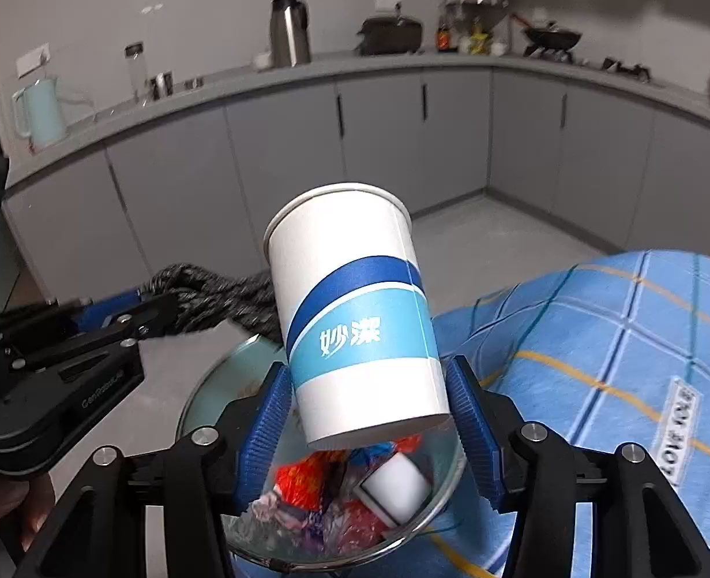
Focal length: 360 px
**Question:** Tell me how far it is between the surface at (130, 324) and the surface at (494, 111).
**Answer:** 70.6 inches

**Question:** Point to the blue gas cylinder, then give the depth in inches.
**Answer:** There isn't a blue gas cylinder in this view.

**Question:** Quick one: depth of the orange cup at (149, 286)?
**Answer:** No orange cup in view, so I can't say.

**Question:** Of the surface at (410, 193) and the blue checked tablecloth at (630, 361), which has the smaller depth?
**Answer:** the blue checked tablecloth at (630, 361)

